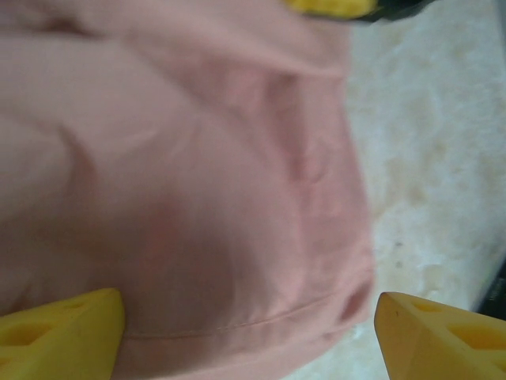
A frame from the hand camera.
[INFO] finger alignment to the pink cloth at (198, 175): 0.8 inches left, 0.9 inches up
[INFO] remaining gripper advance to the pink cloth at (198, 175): 1.8 inches
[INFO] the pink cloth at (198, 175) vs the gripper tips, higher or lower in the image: higher
